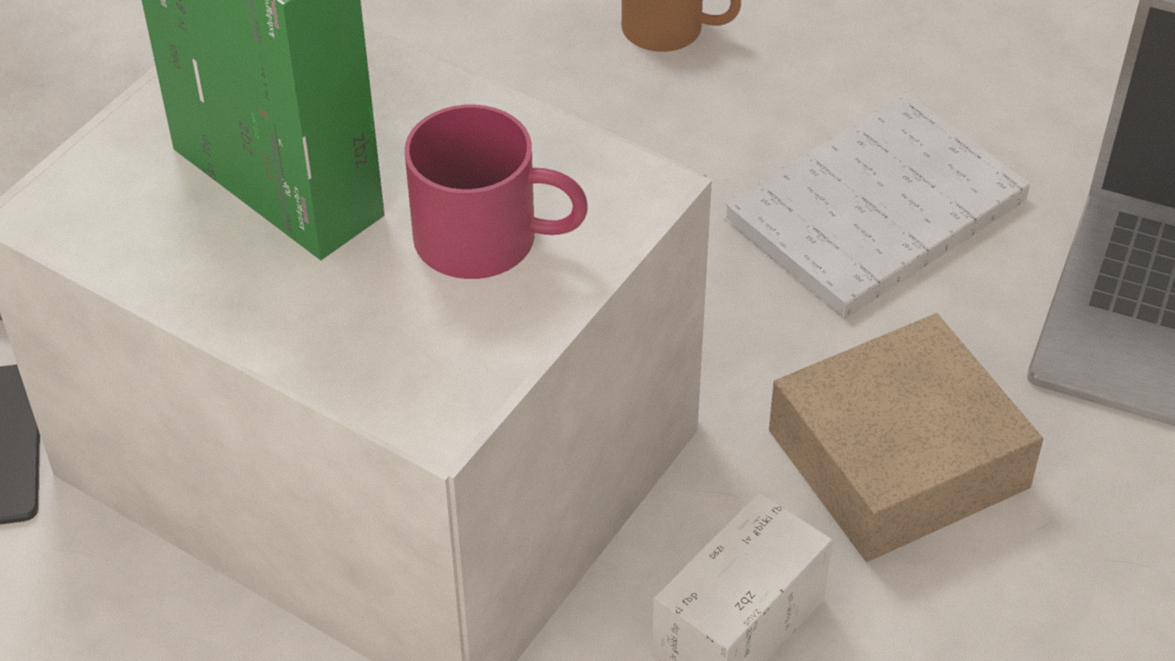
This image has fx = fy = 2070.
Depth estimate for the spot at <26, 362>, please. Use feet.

4.7 ft.

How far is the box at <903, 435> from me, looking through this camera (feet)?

4.9 ft.

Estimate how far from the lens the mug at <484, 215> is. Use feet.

4.2 ft.

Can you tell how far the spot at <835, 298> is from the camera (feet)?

5.4 ft.

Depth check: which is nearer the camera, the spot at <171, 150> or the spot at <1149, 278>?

The spot at <171, 150>.

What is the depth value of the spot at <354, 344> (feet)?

4.2 ft.

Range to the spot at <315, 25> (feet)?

3.9 ft.

